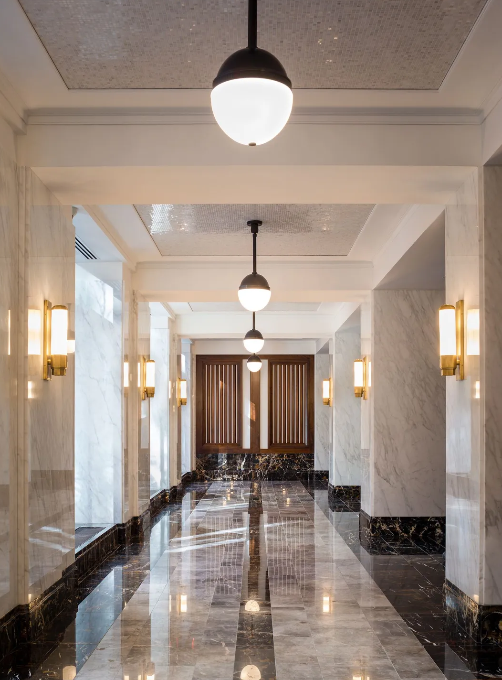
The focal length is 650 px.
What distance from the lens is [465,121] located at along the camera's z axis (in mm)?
4310

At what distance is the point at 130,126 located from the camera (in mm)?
4374

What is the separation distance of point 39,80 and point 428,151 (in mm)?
2504

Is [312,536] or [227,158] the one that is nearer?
[227,158]

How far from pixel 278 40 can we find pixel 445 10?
2.80 ft

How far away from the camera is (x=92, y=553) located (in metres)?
6.35

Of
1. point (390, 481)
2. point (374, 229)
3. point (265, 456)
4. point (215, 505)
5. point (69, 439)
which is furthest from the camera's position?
point (265, 456)

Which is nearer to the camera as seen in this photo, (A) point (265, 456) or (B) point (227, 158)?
(B) point (227, 158)

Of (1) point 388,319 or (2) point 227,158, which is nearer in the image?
(2) point 227,158

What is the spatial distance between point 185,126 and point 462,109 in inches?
71.6

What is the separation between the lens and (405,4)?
318 centimetres

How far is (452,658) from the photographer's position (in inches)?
153

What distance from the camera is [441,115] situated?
433 cm

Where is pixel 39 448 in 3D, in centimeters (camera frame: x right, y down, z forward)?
(-144, 74, 448)

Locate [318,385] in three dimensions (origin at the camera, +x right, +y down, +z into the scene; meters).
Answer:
(1.66, 1.12, 16.02)

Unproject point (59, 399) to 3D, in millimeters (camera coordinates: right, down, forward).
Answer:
(-1447, 451, 4943)

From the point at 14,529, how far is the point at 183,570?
2.55 metres

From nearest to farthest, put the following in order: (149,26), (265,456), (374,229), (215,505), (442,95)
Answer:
(149,26), (442,95), (374,229), (215,505), (265,456)

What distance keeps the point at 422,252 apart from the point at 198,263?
3.11 metres

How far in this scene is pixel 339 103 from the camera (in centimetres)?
423

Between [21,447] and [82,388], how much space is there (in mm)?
3460

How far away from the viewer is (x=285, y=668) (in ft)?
12.3

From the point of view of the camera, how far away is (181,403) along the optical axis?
13.0m
